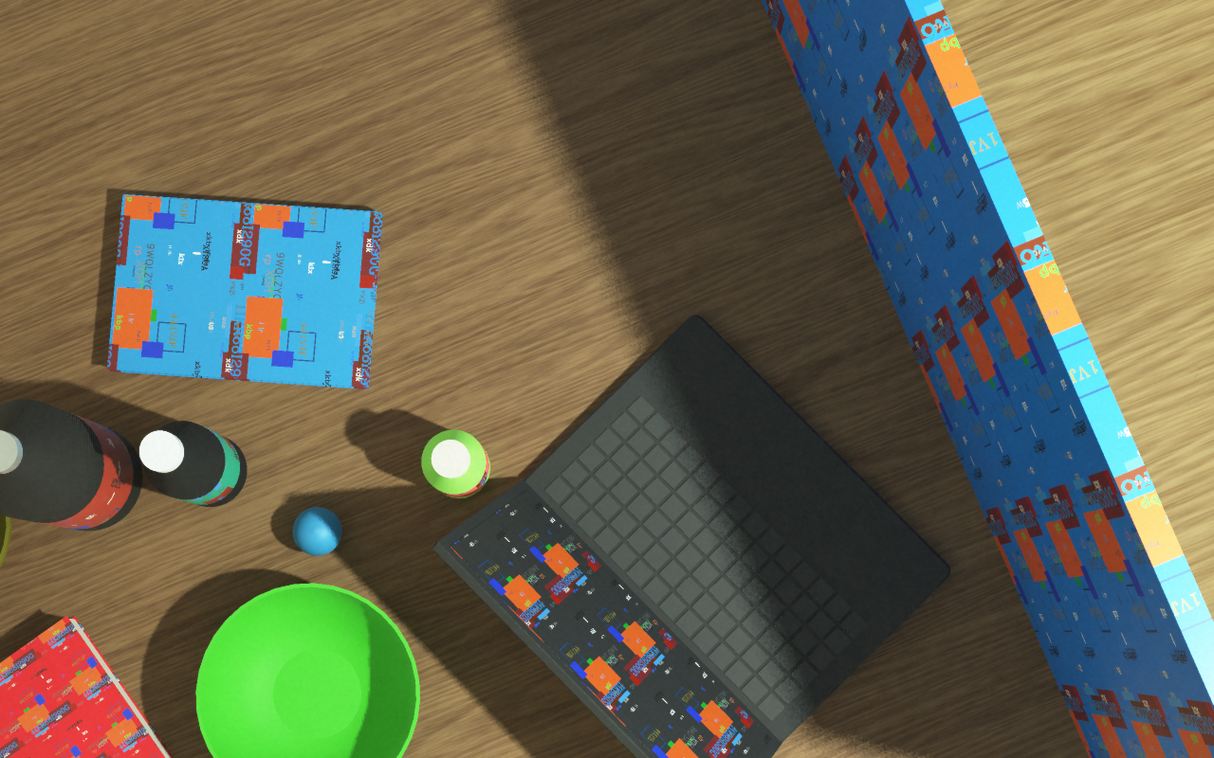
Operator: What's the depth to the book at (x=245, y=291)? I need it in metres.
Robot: 2.09 m.
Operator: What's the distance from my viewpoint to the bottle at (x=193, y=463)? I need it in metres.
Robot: 1.91 m.
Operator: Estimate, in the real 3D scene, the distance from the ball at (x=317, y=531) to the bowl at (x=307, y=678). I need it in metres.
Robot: 0.12 m.
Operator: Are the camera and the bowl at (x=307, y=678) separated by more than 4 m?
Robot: No.
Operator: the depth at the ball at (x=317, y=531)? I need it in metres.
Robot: 2.04 m.
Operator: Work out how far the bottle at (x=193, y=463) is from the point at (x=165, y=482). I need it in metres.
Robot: 0.03 m.
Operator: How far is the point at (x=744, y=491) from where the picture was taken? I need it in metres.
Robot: 2.07 m.
